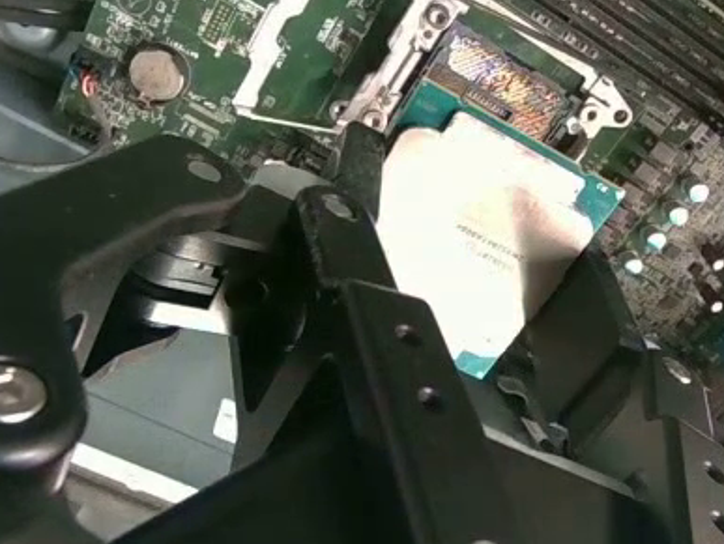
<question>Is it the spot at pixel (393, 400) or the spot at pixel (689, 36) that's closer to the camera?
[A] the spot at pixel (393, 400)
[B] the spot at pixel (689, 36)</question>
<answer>A</answer>
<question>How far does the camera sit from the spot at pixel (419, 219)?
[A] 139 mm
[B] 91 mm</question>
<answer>A</answer>
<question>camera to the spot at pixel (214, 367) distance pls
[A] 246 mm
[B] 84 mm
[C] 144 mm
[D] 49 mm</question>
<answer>A</answer>
